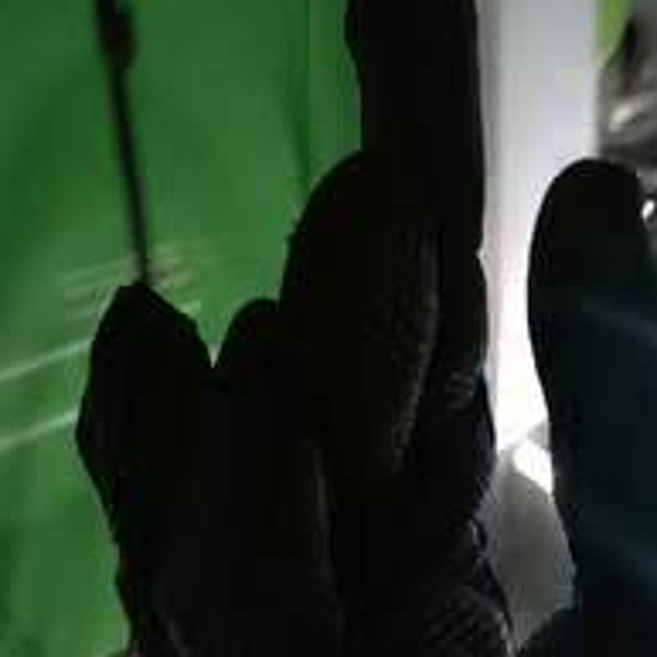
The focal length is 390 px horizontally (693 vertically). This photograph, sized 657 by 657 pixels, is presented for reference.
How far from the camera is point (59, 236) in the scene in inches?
41.23

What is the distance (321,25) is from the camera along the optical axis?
131.7 centimetres

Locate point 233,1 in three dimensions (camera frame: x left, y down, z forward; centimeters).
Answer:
(29.5, -56.7, 117.7)

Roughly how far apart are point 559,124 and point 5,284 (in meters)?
2.642

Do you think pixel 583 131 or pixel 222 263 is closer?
pixel 222 263

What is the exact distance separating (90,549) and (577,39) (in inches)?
105.88

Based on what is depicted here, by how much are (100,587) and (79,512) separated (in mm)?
158

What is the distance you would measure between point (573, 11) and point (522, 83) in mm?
332

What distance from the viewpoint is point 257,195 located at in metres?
1.277

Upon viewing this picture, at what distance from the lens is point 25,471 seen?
106.5 centimetres

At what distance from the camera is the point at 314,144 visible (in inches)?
52.96

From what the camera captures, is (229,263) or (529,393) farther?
(529,393)

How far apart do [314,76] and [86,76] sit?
691 millimetres

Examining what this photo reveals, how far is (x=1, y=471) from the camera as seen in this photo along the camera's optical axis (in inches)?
40.88

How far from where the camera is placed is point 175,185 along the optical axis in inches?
45.63

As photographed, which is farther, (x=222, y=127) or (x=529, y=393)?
(x=529, y=393)

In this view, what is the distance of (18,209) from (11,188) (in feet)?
0.106

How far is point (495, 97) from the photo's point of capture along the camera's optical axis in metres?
2.130

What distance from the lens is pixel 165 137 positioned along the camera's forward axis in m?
1.129

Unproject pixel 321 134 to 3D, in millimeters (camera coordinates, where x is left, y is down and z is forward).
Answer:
(26, -382, 1353)

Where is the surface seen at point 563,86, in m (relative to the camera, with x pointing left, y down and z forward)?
(-1.340, -0.777, 2.246)
